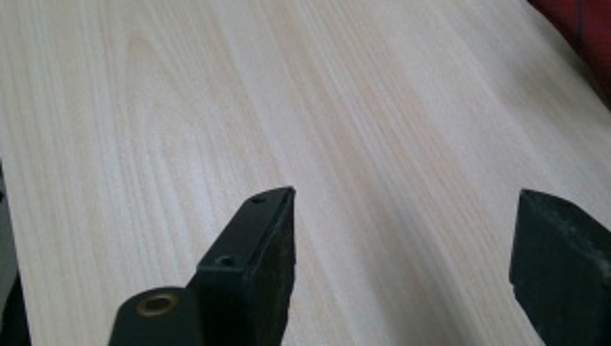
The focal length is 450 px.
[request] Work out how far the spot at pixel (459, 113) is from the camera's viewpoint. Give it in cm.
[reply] The spot at pixel (459, 113) sits about 15.9 centimeters away.
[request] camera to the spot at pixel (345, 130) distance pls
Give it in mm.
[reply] Close to 168 millimeters.
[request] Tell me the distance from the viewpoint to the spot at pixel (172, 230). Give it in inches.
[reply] Somewhere near 6.8 inches.
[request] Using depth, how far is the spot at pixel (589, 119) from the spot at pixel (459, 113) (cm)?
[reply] Somewhere around 4.4 centimeters.
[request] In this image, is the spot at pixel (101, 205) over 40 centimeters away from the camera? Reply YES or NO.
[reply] NO
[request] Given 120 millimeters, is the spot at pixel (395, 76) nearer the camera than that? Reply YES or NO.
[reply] NO
